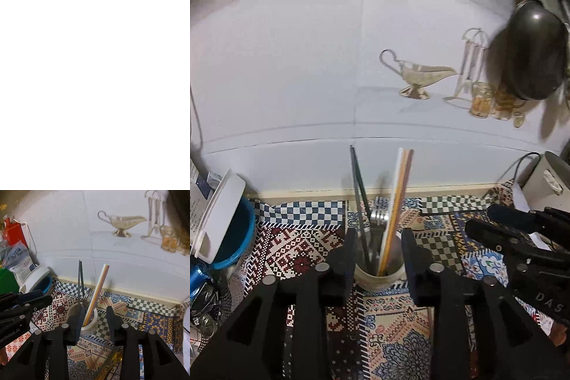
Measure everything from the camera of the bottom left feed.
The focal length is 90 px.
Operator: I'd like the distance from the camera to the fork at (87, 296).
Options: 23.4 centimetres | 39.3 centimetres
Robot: 39.3 centimetres
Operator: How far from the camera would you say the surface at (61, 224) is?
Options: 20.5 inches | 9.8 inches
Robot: 9.8 inches
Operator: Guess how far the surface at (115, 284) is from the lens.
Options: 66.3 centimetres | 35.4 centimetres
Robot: 35.4 centimetres
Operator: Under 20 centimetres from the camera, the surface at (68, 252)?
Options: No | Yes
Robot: No
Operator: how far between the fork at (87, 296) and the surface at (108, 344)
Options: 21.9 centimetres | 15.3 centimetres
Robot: 21.9 centimetres
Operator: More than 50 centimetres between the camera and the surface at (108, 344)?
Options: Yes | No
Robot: No
